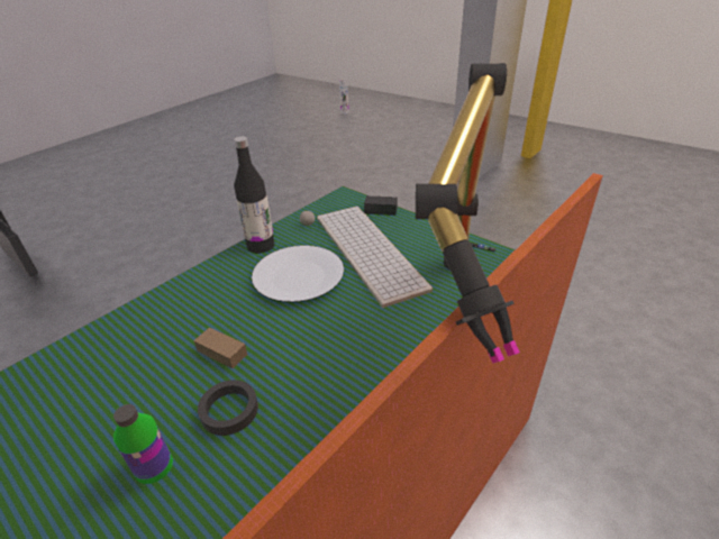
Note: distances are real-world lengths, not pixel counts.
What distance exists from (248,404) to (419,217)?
1.475ft

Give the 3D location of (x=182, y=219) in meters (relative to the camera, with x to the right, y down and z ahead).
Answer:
(-0.989, -0.279, 2.612)

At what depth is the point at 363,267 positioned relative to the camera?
1.149m

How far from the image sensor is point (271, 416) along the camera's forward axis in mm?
831

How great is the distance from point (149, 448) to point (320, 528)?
31.1 cm

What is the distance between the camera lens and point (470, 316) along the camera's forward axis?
0.611m

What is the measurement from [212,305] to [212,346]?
0.556ft

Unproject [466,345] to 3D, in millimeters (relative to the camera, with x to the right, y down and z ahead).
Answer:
(163, 115, 710)

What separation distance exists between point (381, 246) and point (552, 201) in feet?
5.842

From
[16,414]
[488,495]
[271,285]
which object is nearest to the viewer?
[16,414]

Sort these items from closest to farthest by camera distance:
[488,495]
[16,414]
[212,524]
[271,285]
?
1. [212,524]
2. [16,414]
3. [271,285]
4. [488,495]

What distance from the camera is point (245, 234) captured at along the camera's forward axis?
122.0cm

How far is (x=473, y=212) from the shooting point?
1.053 metres

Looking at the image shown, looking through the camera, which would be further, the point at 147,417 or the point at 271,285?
the point at 271,285

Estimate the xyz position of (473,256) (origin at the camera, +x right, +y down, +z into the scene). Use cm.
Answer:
(15.5, -1.8, 63.5)

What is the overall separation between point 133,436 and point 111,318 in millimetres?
462

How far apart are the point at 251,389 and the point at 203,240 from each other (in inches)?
68.09

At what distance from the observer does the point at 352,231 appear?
1283 mm

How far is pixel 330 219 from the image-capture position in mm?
1343

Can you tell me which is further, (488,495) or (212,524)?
(488,495)

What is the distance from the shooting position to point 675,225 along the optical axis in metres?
2.399

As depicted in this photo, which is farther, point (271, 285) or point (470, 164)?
point (271, 285)

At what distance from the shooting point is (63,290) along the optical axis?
6.989 feet
